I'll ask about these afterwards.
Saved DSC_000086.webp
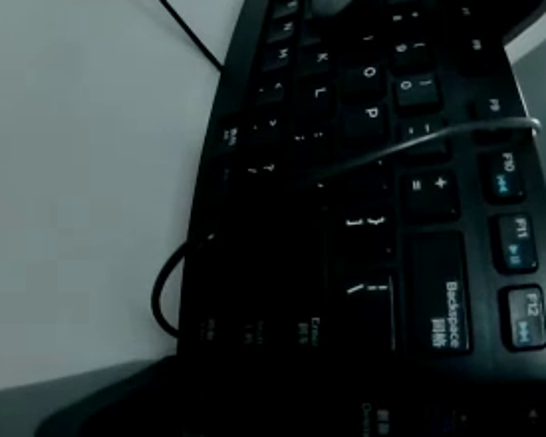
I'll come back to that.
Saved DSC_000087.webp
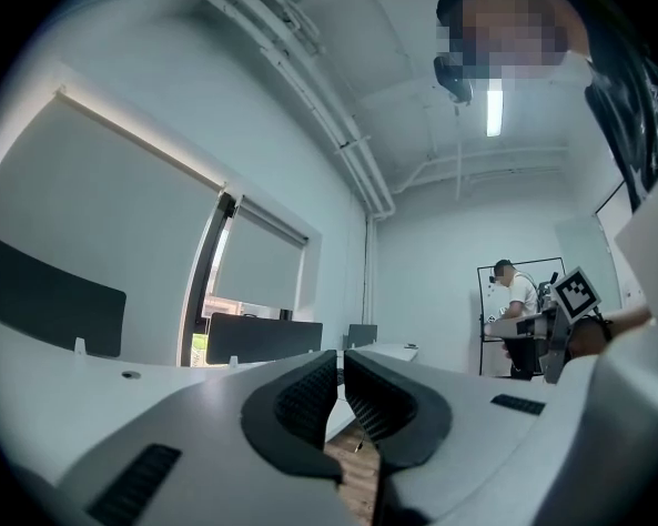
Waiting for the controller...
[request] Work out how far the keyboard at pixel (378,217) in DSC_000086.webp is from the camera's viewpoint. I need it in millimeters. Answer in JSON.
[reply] {"value_mm": 97}
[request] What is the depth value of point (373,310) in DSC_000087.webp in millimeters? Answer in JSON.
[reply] {"value_mm": 2211}
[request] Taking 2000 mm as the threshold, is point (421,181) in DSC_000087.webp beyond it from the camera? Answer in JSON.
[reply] {"value": true}
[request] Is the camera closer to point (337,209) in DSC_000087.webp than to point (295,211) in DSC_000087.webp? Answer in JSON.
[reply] {"value": false}
